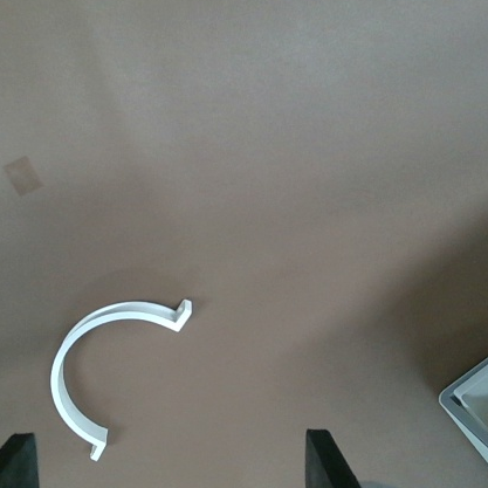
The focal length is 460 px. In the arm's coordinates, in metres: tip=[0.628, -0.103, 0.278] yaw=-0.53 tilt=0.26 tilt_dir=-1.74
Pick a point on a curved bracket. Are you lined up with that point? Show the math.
Curved bracket: at (153, 313)
Going straight down, the gripper lands at: (163, 239)
Offset right in the picture ≈ -0.013 m
Offset up in the picture ≈ -0.069 m
Picture right, in the arm's axes = (cos(yaw), sin(yaw)) = (cos(-0.53), sin(-0.53)) = (0.863, -0.506)
Picture up, in the arm's axes = (-sin(yaw), cos(yaw)) = (0.506, 0.863)
Move = offset right × picture right + offset up × picture up = -0.013 × (0.863, -0.506) + (-0.069) × (0.506, 0.863) = (-0.046, -0.053) m
Target = tip + move = (0.628, -0.103) + (-0.046, -0.053) = (0.582, -0.156) m
Distance to move = √((-0.046)² + (-0.053)²) = 0.070 m
Lined up (within 0.02 m)? 0.070 ≥ 0.02, so no
